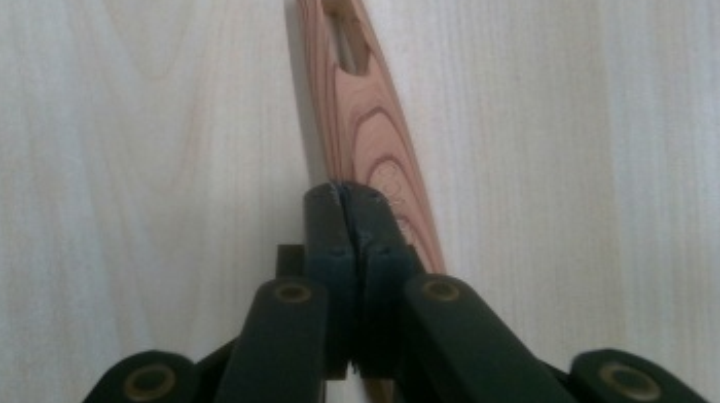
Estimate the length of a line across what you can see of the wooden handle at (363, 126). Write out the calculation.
Actual size ≈ 2.1 cm
Edges: (321, 139), (404, 115)
Apparent size = √((404 - 321)² + (139 - 115)²) = 86 px
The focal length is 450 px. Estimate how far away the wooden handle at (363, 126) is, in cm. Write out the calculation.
Depth = focal length × actual size / apparent size = 450 × 2.1 / 86 = 11.0 cm
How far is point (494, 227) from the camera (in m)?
0.130
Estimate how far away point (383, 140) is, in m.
0.107
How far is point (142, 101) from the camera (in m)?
0.121
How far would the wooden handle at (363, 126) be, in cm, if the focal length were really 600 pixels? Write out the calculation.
Depth = focal length × actual size / apparent size = 600 × 2.1 / 86 = 14.7 cm
